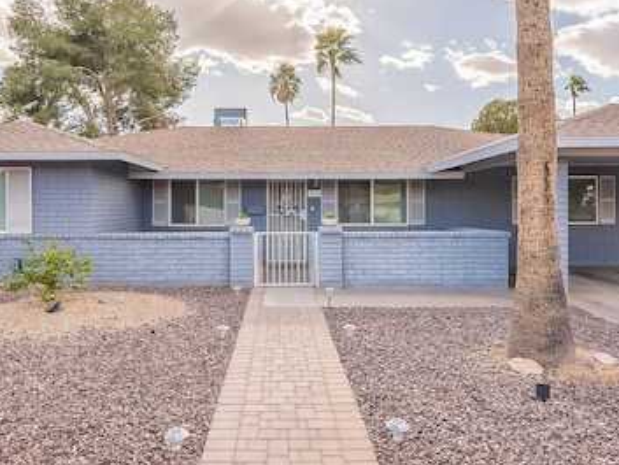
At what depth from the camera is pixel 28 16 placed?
22218 millimetres

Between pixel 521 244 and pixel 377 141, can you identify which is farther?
pixel 377 141

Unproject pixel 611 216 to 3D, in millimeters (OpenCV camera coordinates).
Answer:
(7907, -458, 12743)

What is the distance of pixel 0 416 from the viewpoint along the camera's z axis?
3779 millimetres

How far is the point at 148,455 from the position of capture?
127 inches

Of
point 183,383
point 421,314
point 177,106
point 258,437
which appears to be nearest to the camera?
point 258,437

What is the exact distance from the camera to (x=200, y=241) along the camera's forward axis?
9.30 metres

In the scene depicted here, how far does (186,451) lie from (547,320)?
369cm

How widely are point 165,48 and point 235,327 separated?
23.2 meters

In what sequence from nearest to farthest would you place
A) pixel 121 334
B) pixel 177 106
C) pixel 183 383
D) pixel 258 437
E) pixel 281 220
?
pixel 258 437
pixel 183 383
pixel 121 334
pixel 281 220
pixel 177 106

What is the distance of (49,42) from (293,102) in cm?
1656

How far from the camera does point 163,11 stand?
25.2 meters

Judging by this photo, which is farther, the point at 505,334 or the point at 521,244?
the point at 505,334

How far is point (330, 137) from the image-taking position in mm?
15436

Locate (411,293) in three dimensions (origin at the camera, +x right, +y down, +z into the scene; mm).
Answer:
(1830, 1089, 8794)

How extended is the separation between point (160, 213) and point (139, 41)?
14485mm

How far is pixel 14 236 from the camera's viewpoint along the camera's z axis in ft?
31.3

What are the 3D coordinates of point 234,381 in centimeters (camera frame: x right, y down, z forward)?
(-73, 141, 461)

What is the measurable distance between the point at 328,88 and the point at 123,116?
14263 mm

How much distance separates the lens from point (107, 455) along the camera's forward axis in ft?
10.5

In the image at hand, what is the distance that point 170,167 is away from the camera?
40.5 feet

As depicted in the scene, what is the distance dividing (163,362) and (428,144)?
11534 mm

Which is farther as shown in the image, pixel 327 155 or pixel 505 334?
pixel 327 155
